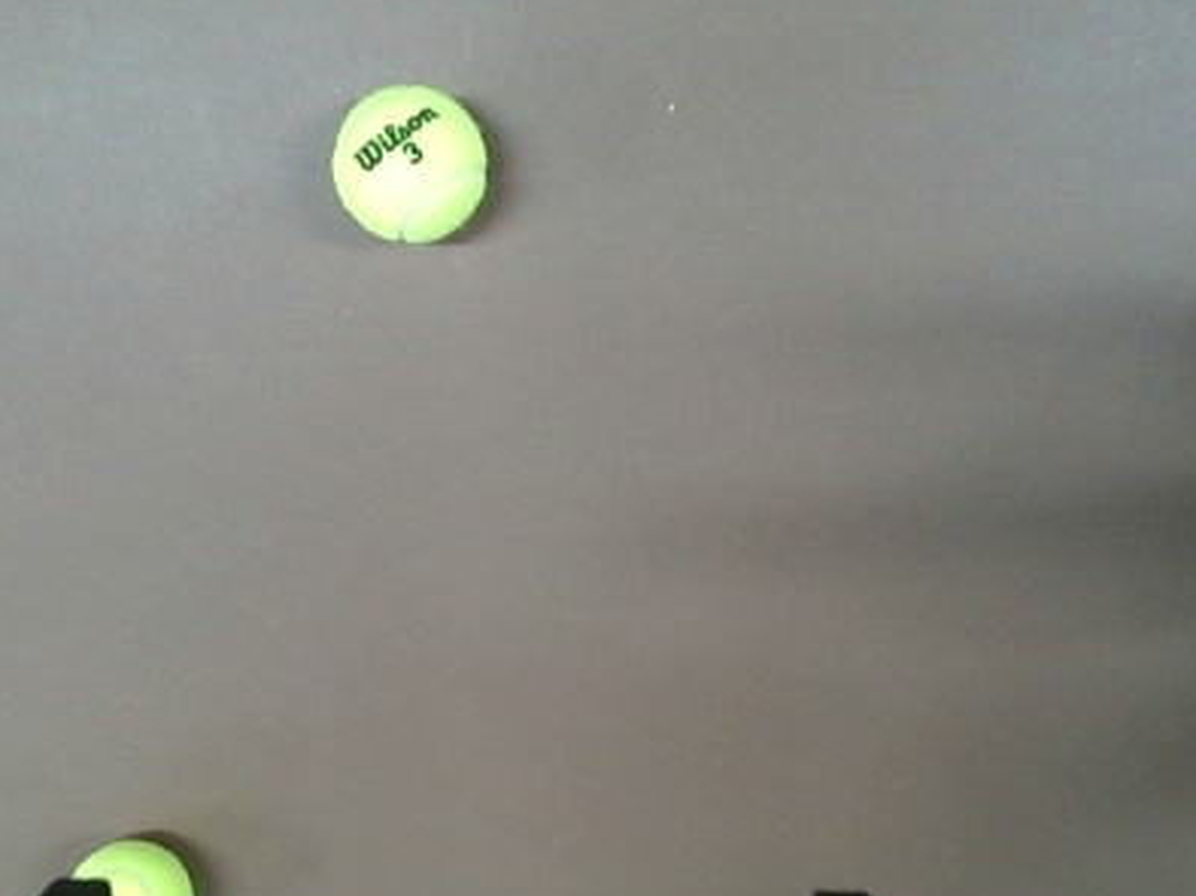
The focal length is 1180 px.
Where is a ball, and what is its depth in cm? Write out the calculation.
Location: (411, 156)
Edge pixels: (332, 164), (487, 164)
Span in pixels = 487 − 332 = 155 px
True span ≈ 6.8 cm
Depth = focal length × true span ÷ span in pixels = 1180 × 6.8 ÷ 155 = 51.8 cm
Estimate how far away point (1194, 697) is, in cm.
61.7
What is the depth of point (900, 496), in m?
0.596
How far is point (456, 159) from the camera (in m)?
0.517
